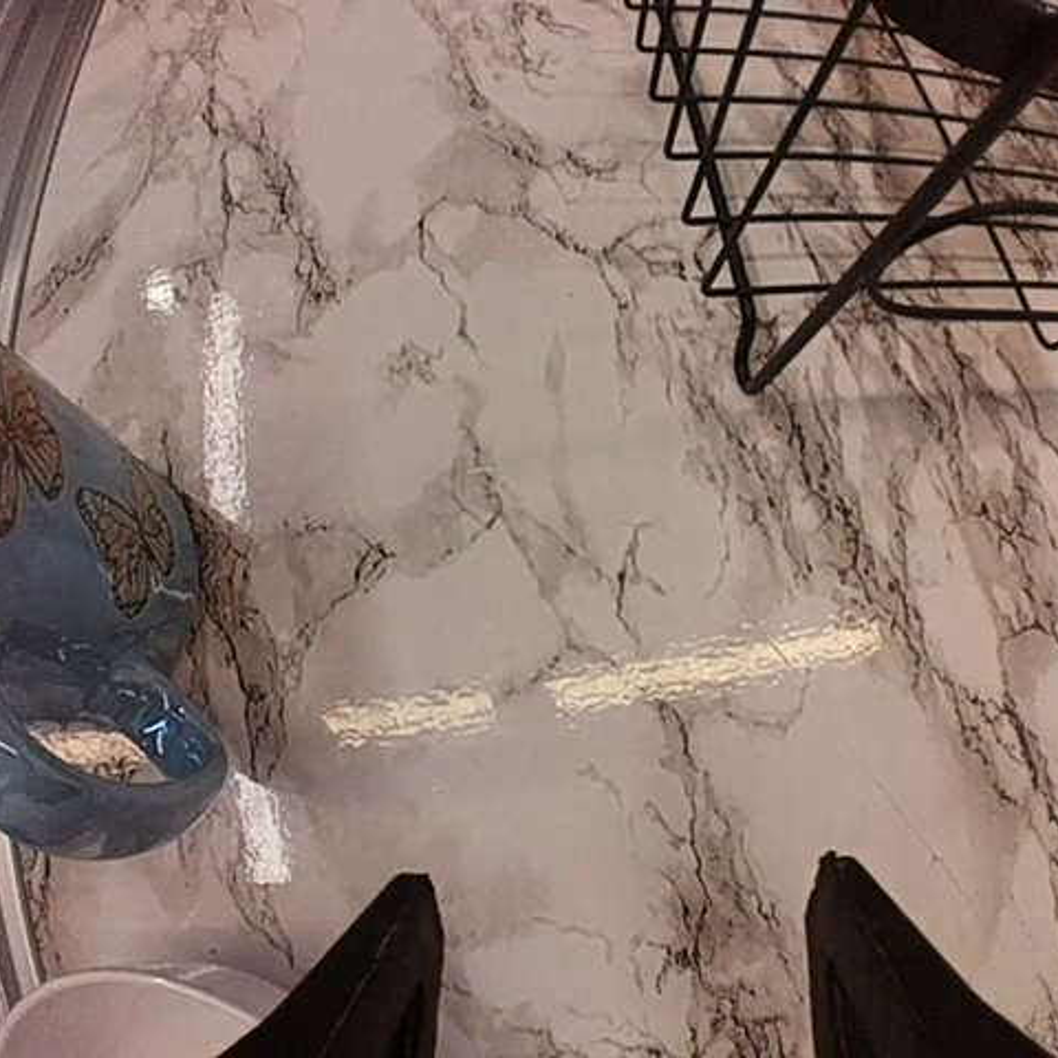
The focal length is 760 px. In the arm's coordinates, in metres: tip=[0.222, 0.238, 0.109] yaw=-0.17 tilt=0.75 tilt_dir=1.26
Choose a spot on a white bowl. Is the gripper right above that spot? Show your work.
White bowl: at (153, 1012)
Going straight down, the gripper lands at: (568, 822)
Error right in the picture: about -0.101 m
Error up in the picture: about -0.049 m
Picture right, in the arm's axes = (cos(yaw), sin(yaw)) = (cos(-0.17), sin(-0.17)) = (0.986, -0.169)
Picture up, in the arm's axes = (-sin(yaw), cos(yaw)) = (0.169, 0.986)
Move = error right * picture right + error up * picture up = -0.101 * (0.986, -0.169) + (-0.049) * (0.169, 0.986) = (-0.108, -0.031) m
Goal = tip + move = (0.222, 0.238) + (-0.108, -0.031) = (0.114, 0.207) m
Length of the move = sqrt((-0.108)^2 + (-0.031)^2) = 0.112 m
Lined up (within 0.02 m)? 0.112 >= 0.02, so no
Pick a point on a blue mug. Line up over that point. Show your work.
Blue mug: at (60, 563)
Going straight down, the gripper lands at: (568, 822)
Error right in the picture: about -0.106 m
Error up in the picture: about 0.050 m
Picture right, in the arm's axes = (cos(yaw), sin(yaw)) = (cos(-0.17), sin(-0.17)) = (0.986, -0.169)
Picture up, in the arm's axes = (-sin(yaw), cos(yaw)) = (0.169, 0.986)
Move = error right * picture right + error up * picture up = -0.106 * (0.986, -0.169) + 0.050 * (0.169, 0.986) = (-0.096, 0.067) m
Goal = tip + move = (0.222, 0.238) + (-0.096, 0.067) = (0.126, 0.305) m
Length of the move = sqrt((-0.096)^2 + 0.067^2) = 0.117 m
Lined up to begin with (within 0.02 m)? 0.117 >= 0.02, so no
